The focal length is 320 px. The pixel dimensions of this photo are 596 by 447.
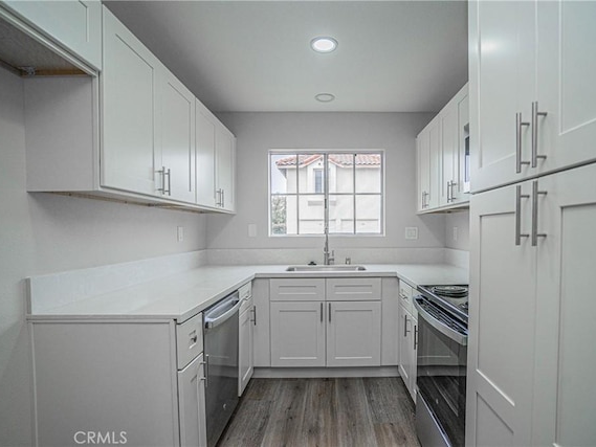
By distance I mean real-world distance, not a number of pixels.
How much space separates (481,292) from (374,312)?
162cm

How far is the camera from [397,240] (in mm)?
3230

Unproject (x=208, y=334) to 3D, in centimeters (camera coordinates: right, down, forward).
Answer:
(-45, 56, 163)

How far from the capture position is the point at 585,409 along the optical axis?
25.0 inches

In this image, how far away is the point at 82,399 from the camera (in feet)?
4.39

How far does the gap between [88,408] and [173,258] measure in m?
1.33

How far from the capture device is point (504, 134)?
90 cm

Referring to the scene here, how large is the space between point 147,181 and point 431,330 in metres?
1.64

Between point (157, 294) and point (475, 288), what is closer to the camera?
point (475, 288)

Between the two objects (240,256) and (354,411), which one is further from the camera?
(240,256)

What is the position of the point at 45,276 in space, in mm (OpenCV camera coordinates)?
(-1087, 230, 1399)

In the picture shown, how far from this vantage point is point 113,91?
1.36 m

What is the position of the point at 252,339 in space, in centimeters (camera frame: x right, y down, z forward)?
(-36, 94, 259)

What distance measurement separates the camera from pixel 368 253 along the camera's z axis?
3212 mm

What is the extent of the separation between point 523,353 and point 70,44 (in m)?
1.73

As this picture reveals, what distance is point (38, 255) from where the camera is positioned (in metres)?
1.39

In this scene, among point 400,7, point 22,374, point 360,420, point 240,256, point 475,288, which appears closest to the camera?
point 475,288

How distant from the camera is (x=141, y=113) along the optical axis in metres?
1.58

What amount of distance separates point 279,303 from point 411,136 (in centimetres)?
211

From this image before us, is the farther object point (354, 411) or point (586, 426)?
point (354, 411)

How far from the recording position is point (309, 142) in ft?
10.7

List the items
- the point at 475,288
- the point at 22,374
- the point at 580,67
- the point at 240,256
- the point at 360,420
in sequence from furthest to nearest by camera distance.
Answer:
the point at 240,256 > the point at 360,420 > the point at 22,374 > the point at 475,288 > the point at 580,67

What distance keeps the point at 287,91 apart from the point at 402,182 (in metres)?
1.45
